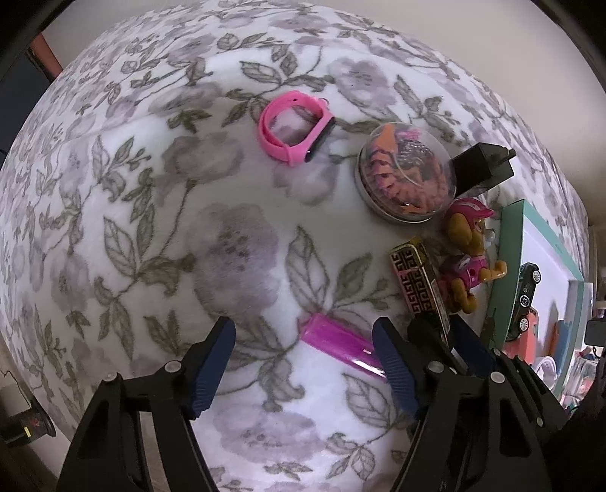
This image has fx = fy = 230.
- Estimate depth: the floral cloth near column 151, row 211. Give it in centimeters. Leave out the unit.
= 13.9
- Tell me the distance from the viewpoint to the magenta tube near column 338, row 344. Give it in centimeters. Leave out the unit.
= 13.0
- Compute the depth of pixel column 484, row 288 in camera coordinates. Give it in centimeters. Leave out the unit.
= 15.0
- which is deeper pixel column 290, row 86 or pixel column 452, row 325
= pixel column 290, row 86
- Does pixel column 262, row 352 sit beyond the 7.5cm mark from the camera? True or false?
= True
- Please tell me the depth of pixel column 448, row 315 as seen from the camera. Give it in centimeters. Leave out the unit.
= 13.4
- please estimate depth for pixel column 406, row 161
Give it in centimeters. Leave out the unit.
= 12.7
